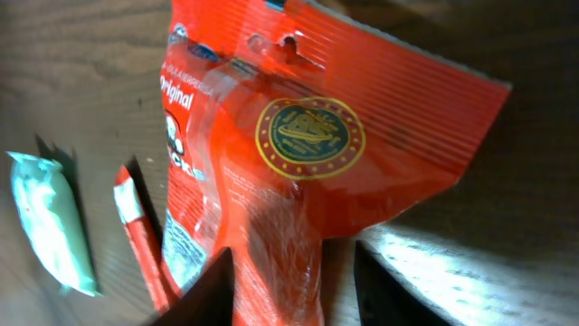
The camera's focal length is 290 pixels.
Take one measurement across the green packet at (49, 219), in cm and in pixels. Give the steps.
Actual size ≈ 12.3 cm
Edges: (32, 155), (69, 288)
Size in the image = √((69 - 32)² + (288 - 155)²) = 138 px
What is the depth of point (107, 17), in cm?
17.6
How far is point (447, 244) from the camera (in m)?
0.096
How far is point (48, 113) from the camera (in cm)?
25.2
